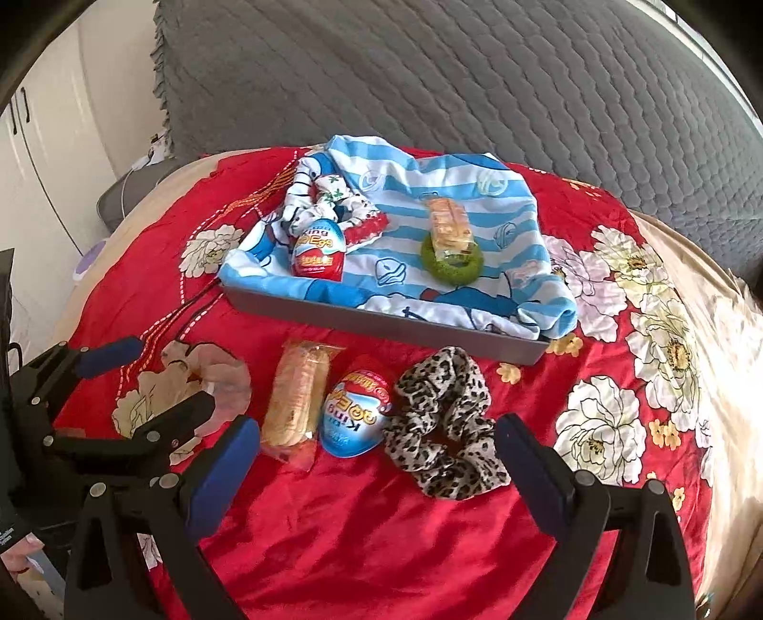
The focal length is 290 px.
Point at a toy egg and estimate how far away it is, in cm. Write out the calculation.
Pixel: (318, 253)
Edges: (294, 245), (346, 251)
Apparent size = √((346 - 294)² + (251 - 245)²) = 52 px
Physical size ≈ 5.3 cm
Depth = focal length × physical size / apparent size = 290 × 5.3 / 52 = 29.6 cm
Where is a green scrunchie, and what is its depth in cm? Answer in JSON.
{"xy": [453, 267], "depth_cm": 28.4}
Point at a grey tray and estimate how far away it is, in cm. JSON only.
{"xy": [382, 325], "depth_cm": 24.3}
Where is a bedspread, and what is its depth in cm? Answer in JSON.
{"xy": [382, 534], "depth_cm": 16.3}
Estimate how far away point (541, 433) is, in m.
0.195
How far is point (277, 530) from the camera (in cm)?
16.6
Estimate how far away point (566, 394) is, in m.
0.209
